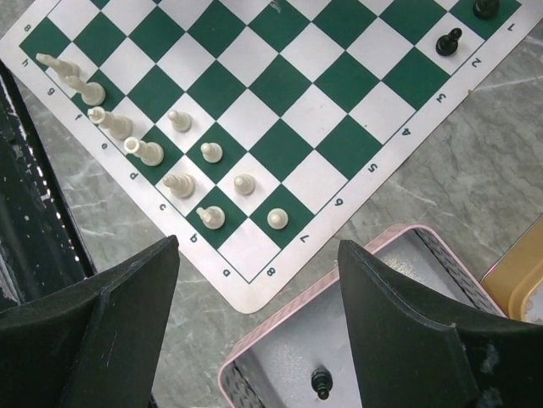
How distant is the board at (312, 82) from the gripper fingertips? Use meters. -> 0.186
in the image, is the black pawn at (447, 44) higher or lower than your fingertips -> higher
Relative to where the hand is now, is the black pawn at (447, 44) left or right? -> right
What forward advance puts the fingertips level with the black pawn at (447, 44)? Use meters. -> 0.183
